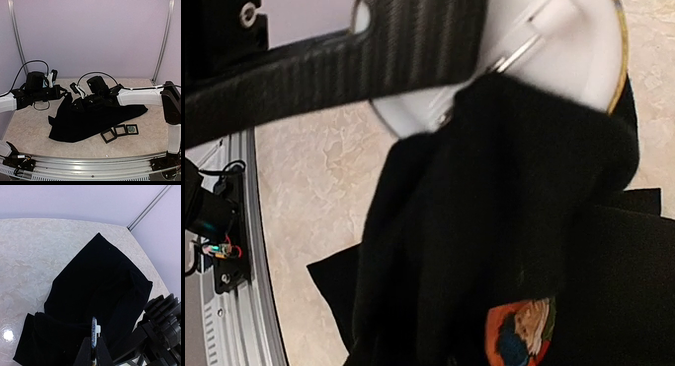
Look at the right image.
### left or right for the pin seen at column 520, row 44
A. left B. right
B.

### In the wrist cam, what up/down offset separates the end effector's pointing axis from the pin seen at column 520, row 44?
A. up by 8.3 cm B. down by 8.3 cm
A.

